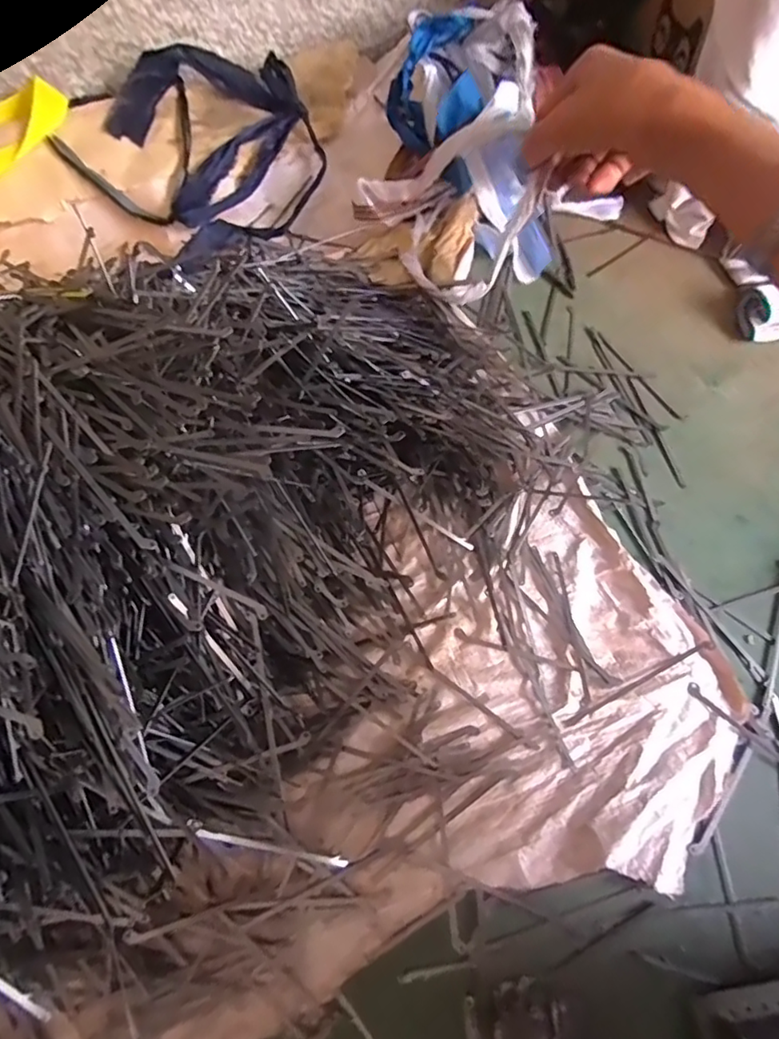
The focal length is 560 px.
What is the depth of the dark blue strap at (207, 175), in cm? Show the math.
Endpoints: (132, 69), (290, 227)
Real size ≈ 22.4 cm
Apparent size = √((290 - 132)² + (227 - 69)²) = 223 px
Distance = focal length · real size / apparent size = 560 · 22.4 / 223 = 56.3 cm
